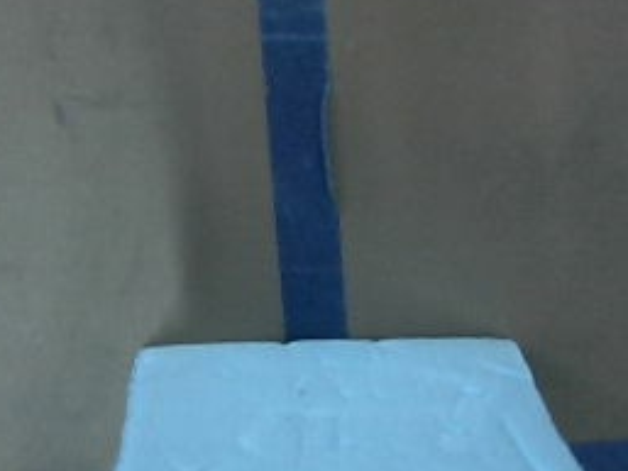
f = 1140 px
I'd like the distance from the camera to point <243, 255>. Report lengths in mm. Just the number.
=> 181
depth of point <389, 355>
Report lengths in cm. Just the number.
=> 18.1
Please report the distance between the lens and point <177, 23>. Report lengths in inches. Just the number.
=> 6.6
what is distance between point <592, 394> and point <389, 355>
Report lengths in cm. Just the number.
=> 3.6
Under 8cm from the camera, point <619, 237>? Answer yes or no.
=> No
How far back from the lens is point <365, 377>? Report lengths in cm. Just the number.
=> 17.4
